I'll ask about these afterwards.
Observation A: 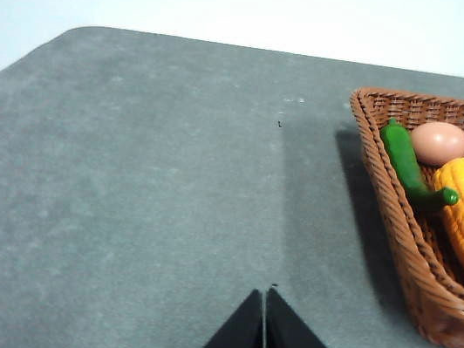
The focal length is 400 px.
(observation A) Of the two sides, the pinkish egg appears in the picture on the right.
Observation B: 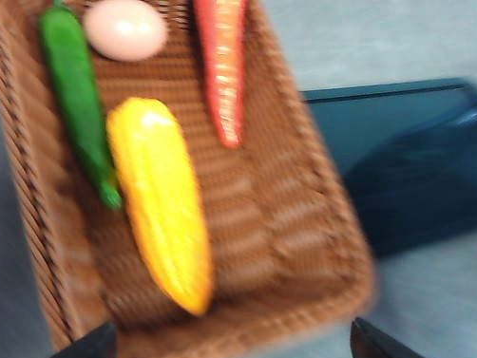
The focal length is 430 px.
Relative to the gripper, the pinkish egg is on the left.
